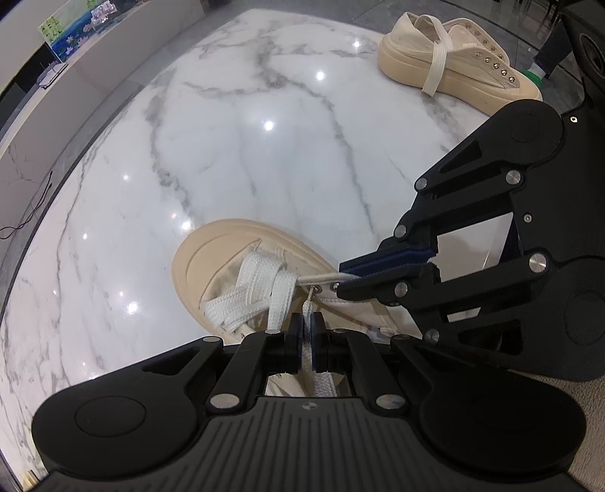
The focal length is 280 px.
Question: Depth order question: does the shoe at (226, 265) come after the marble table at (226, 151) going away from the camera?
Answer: no

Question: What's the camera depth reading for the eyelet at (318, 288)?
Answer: 175 mm

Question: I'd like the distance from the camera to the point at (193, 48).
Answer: 396 mm

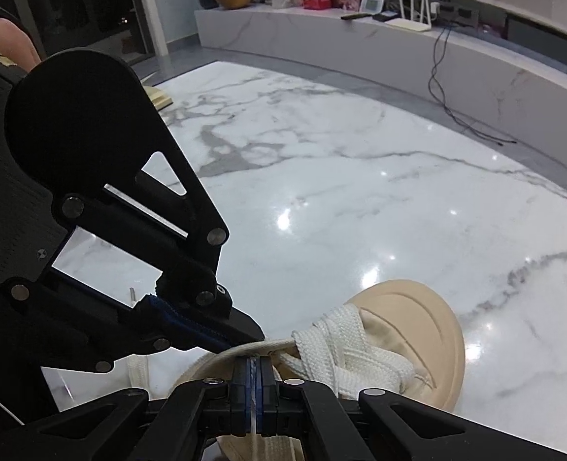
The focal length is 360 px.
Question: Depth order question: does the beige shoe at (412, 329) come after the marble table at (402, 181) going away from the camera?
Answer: no

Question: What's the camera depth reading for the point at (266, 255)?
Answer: 339 mm

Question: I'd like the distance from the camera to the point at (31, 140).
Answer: 82 mm

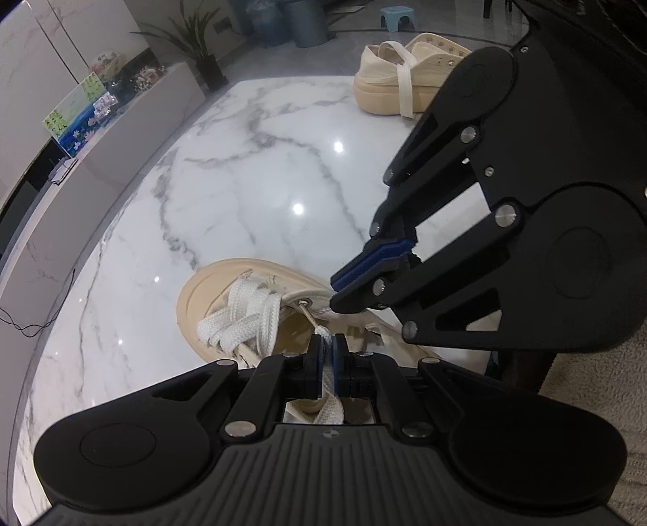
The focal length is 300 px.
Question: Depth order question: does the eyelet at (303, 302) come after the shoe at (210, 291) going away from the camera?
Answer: no

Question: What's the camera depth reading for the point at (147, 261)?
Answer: 357 mm

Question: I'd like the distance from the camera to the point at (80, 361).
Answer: 307 mm

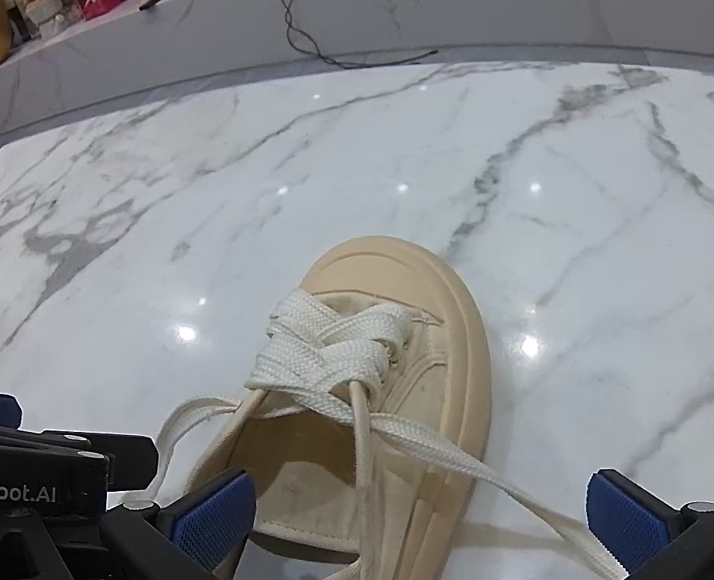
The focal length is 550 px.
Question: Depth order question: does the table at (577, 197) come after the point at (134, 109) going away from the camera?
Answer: no

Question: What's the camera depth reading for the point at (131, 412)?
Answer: 327 mm

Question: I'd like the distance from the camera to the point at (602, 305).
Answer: 301 mm

